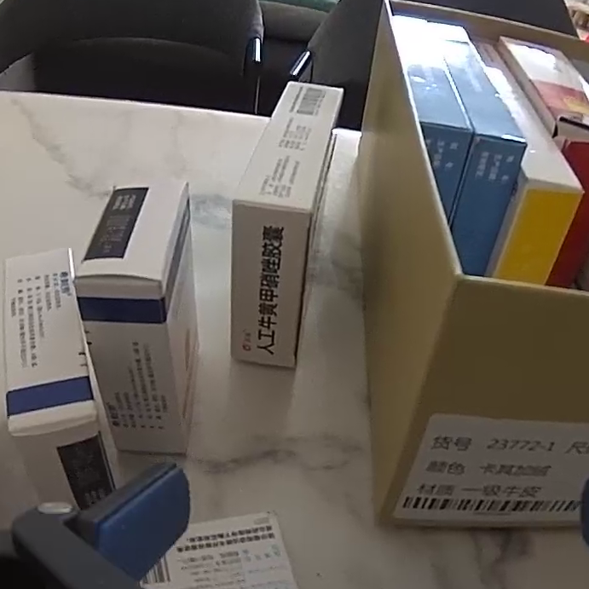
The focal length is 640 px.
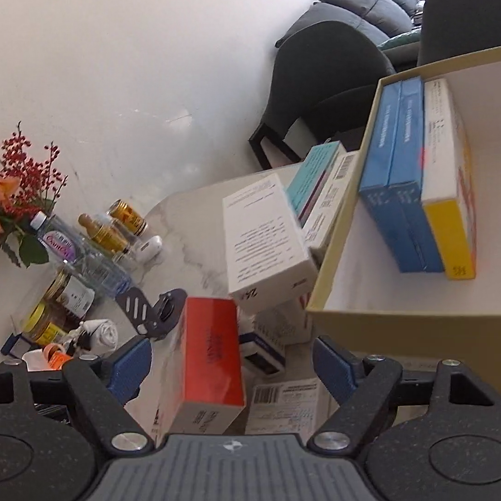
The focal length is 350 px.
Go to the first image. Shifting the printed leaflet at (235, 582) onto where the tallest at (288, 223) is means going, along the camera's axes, 1 centimetre right, 11 centimetres up and 5 centimetres forward.
